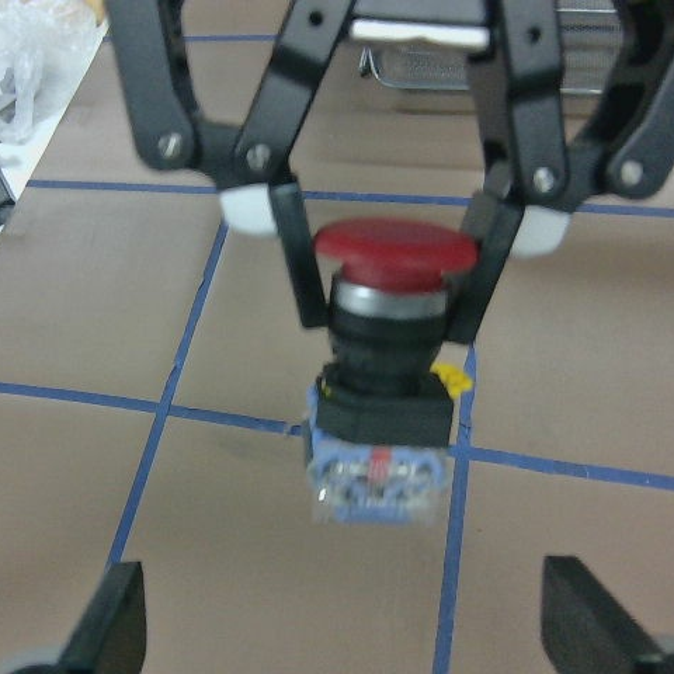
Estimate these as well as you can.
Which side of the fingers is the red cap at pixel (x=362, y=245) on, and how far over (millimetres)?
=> 11 to the right
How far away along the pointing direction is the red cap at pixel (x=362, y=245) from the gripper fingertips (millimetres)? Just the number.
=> 52
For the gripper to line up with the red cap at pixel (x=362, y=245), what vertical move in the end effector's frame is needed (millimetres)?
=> 82 up
